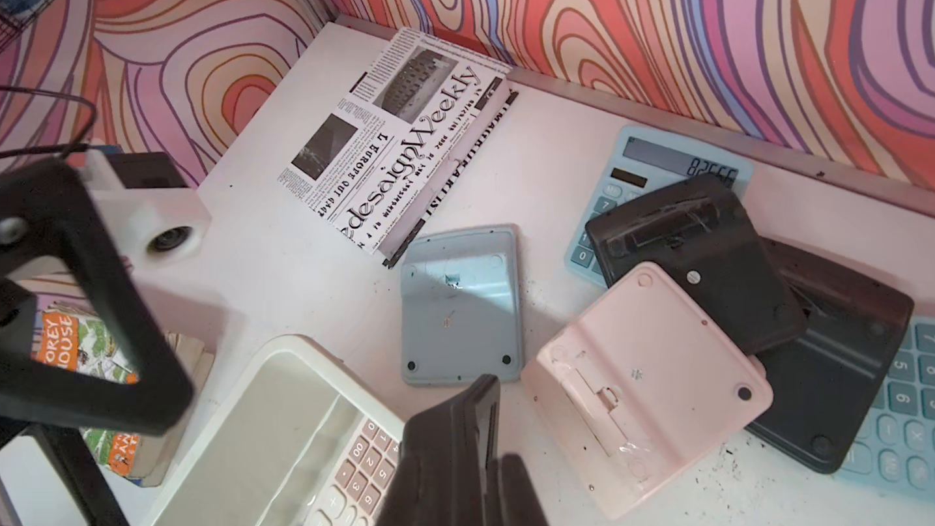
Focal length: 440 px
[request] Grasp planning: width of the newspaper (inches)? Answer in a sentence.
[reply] The physical width of the newspaper comes out to 9.9 in.
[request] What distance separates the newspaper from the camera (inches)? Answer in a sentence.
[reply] Along the camera's viewing axis, the newspaper is 19.5 in out.
